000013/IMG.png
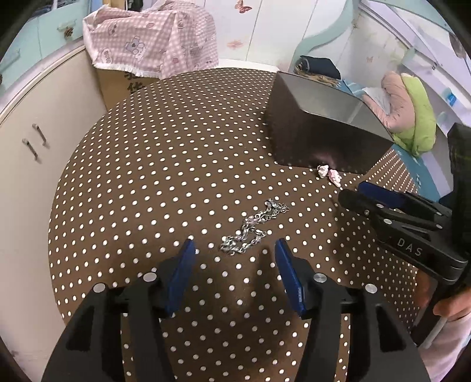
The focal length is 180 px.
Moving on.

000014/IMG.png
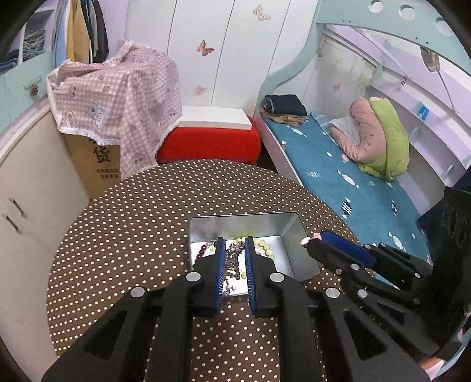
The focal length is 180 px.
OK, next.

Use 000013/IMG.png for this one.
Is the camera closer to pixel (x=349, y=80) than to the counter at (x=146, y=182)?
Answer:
No
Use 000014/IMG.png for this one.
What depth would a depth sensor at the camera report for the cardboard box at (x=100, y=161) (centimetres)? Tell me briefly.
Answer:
Close to 74.7 centimeters.
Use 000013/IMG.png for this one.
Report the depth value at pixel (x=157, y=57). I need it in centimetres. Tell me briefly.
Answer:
The depth is 53.1 centimeters.
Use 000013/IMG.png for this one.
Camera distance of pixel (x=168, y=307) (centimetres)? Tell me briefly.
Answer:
6.1 centimeters.
